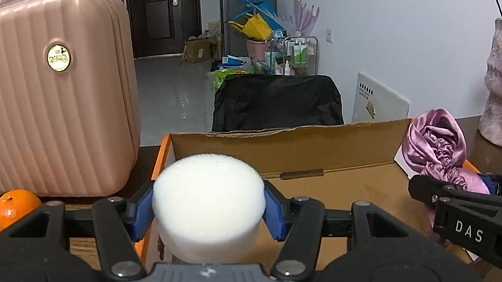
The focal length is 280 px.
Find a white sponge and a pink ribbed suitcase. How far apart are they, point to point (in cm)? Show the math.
White sponge: at (207, 199), depth ≈ 12.3 cm
Pink ribbed suitcase: at (27, 90), depth ≈ 23.7 cm
Difference in the image plane ≈ 19.0 cm
Depth difference = 23.7 - 12.3 = 11.4 cm
Total distance = √(difference in the image plane² + depth difference²) = √(19.0² + 11.4²) = 22.2 cm
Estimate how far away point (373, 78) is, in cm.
115.6
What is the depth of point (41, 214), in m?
0.083
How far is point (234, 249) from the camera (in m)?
0.117
